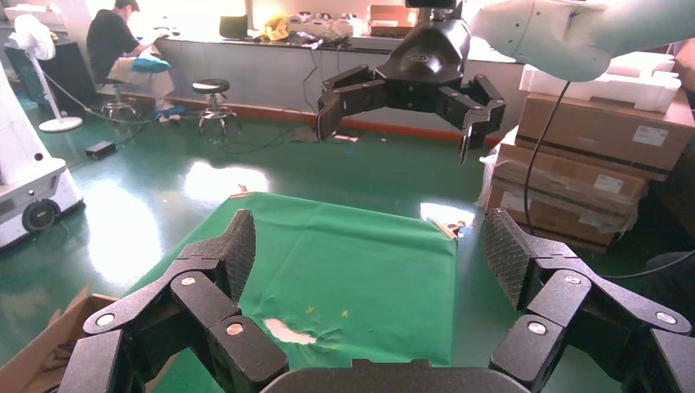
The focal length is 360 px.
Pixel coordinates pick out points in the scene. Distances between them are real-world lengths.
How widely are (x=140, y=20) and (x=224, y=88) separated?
1.257 meters

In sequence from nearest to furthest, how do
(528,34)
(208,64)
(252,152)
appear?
1. (528,34)
2. (252,152)
3. (208,64)

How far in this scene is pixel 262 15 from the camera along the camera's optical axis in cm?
315.8

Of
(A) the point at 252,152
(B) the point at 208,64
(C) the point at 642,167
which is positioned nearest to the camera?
(C) the point at 642,167

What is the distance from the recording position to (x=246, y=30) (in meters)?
3.154

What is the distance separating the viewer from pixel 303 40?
3059 millimetres

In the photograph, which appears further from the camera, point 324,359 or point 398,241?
point 398,241

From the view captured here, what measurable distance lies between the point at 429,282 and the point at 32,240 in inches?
91.93

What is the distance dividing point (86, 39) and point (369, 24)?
100.86 inches

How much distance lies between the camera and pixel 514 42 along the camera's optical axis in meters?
0.524

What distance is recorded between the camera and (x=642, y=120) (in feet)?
5.458

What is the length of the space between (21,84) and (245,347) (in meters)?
4.660

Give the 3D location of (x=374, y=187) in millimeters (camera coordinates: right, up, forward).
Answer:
(188, 92, 2528)

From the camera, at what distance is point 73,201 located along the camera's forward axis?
7.450ft

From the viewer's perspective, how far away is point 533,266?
0.118m

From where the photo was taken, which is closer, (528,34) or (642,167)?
(528,34)

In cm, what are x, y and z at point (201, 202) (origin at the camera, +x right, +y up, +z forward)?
(-96.5, -1.2, 233.3)

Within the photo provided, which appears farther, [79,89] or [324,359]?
[79,89]

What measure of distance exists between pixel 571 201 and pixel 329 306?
69.81 inches

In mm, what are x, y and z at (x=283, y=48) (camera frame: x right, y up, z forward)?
(-570, 1333, 3108)

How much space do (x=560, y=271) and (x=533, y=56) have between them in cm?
53.7

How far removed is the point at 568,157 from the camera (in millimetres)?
1864

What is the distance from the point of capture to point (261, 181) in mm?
2563
